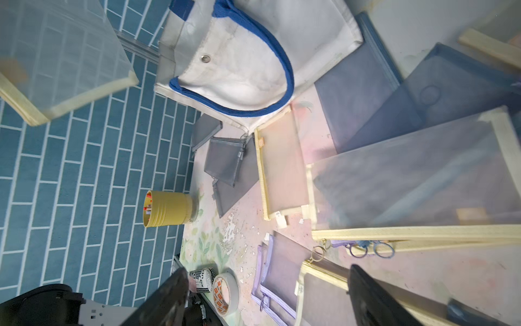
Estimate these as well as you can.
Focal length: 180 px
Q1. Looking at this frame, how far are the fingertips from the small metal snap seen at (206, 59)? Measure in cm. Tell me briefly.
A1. Looks like 26.0 cm.

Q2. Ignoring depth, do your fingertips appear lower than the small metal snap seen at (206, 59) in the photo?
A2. Yes.

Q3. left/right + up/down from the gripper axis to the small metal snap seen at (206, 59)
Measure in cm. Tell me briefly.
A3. You'd move 8.0 cm left and 10.1 cm up.

